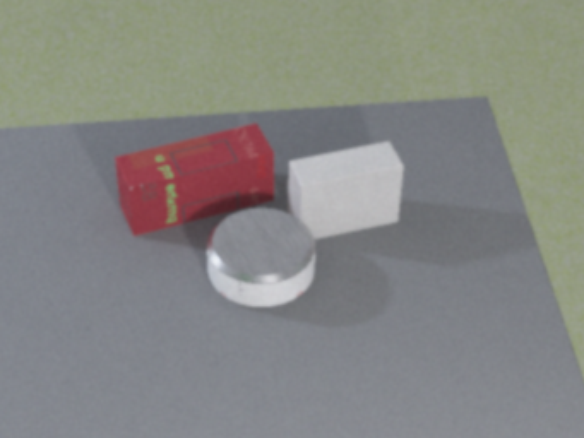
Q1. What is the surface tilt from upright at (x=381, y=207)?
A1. roughly 0 degrees

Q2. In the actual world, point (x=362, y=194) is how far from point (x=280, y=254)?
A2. roughly 92 millimetres

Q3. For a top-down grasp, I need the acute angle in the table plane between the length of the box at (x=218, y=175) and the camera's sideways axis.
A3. roughly 21 degrees

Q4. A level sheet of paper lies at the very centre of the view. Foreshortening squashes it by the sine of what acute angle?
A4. roughly 43 degrees

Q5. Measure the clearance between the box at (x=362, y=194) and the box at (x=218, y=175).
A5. roughly 24 millimetres

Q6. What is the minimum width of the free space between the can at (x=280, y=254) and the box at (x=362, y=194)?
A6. roughly 4 millimetres

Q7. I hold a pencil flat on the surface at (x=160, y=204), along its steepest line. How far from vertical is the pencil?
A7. roughly 0 degrees

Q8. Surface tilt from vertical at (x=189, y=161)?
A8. roughly 89 degrees

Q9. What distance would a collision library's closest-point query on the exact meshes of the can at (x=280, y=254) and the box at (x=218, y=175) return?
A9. roughly 34 millimetres

